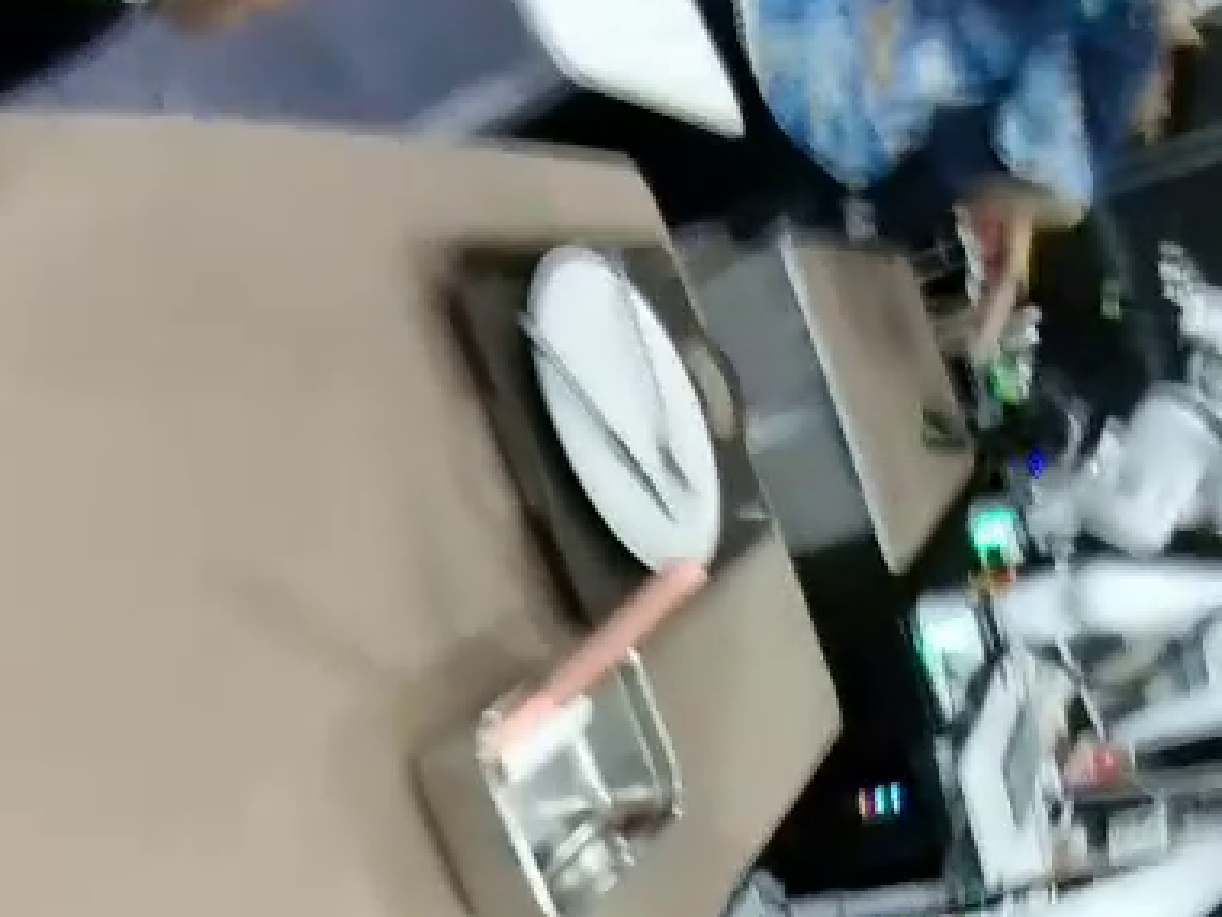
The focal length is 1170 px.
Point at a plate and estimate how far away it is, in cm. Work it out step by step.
Pixel: (593, 320)
Edge pixels: (551, 254), (694, 556)
Size in pixels = √((694 − 551)² + (556 − 254)²) = 334 px
Actual size ≈ 25.6 cm
Depth = focal length × actual size ÷ size in pixels = 1170 × 25.6 ÷ 334 = 89.7 cm
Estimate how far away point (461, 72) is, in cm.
253.6
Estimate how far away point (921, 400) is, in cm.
240.3
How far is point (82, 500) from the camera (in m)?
0.46
